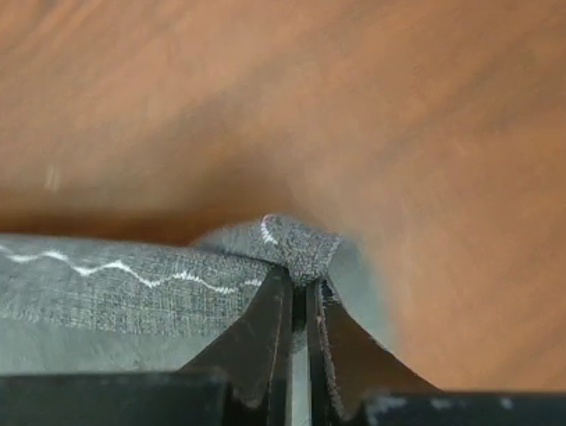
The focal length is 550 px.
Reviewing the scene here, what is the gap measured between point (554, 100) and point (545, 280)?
87mm

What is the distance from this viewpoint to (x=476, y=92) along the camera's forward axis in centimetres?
24.6

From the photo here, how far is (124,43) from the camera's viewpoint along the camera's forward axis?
0.726 feet

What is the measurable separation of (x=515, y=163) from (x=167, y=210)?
161mm

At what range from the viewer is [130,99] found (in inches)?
8.82

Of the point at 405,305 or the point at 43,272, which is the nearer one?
the point at 43,272

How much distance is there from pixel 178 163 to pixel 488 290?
0.157 m

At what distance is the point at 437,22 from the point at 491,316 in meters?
0.140

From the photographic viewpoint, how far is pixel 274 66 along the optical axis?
23.1 cm

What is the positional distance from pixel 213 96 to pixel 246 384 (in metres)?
0.170

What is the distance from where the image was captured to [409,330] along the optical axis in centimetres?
25.6

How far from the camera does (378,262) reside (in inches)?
9.79

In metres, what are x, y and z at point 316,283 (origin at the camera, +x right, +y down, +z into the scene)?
(0.008, 0.017, 0.132)

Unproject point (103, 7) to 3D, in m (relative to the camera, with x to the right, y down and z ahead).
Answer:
(-0.071, -0.081, 0.218)

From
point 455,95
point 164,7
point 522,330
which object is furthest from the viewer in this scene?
point 522,330

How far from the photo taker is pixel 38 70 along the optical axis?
8.58 inches

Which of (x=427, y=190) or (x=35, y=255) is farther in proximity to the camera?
(x=427, y=190)

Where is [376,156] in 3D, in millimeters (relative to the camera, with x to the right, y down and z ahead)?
(42, -25, 242)

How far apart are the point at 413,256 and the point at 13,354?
0.595 feet

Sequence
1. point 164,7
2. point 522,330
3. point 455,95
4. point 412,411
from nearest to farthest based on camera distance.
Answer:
1. point 412,411
2. point 164,7
3. point 455,95
4. point 522,330

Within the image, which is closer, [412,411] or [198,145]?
[412,411]

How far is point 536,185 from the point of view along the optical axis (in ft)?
0.841

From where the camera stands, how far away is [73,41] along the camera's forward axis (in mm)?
218
